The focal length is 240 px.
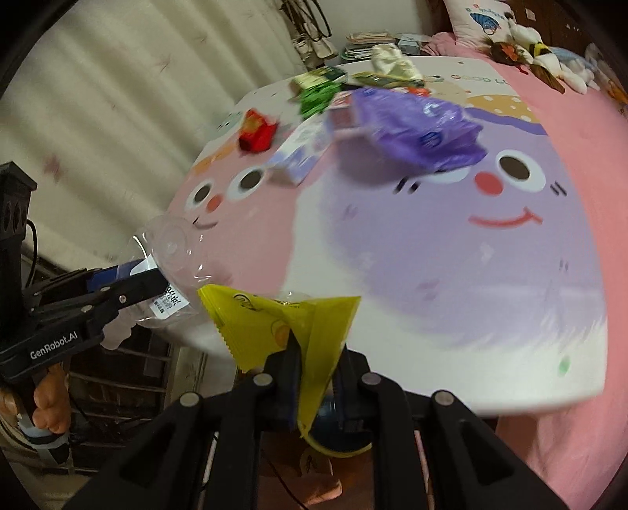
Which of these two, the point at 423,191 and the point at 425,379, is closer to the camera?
the point at 425,379

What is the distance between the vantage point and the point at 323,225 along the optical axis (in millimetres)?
241

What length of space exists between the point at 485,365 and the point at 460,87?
41.5 centimetres

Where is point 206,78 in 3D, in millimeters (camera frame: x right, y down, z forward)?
(-282, -500, 428)

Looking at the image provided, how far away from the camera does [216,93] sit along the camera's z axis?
0.474m

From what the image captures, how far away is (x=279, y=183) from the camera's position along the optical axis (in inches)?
11.63

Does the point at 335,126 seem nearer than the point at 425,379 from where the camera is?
No

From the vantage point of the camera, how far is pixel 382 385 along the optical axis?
0.074 meters

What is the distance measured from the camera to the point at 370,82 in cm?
23.9

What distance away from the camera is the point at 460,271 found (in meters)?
0.171

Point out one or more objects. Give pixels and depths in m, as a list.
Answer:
- round yellow-rimmed container [337, 443]: 0.541 m
- yellow snack wrapper [274, 318]: 0.121 m

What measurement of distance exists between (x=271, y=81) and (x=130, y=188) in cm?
63.9

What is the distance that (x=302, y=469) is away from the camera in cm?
65.0

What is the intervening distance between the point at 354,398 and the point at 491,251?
0.577 feet

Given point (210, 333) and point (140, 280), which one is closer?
point (140, 280)

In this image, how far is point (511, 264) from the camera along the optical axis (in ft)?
0.503

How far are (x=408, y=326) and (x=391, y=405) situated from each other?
0.119 m

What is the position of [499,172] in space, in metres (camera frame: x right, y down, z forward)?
(0.198, -0.105, 0.185)
